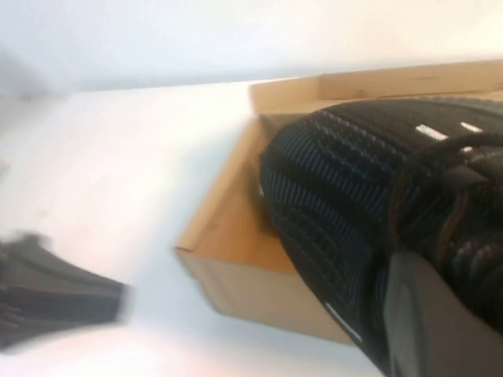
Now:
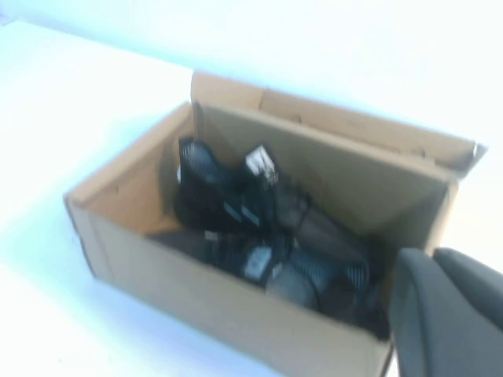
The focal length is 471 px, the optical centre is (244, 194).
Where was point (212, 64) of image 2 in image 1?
[258, 69]
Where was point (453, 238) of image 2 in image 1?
out of view
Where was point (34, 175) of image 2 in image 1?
[134, 230]
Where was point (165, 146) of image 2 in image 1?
[248, 167]
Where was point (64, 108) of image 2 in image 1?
[138, 160]
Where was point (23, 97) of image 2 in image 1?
[100, 161]
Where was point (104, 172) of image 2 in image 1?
[200, 212]
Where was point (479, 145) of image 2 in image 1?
out of view
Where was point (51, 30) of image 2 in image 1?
[102, 90]
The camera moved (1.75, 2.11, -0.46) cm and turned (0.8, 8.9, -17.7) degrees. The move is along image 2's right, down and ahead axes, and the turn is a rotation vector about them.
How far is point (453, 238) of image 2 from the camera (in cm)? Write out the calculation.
In image 1: out of view, so can't triangulate
Depth ≈ 57.8 cm
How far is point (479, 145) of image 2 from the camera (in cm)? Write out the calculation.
In image 1: out of view, so can't triangulate
Depth ≈ 61.9 cm
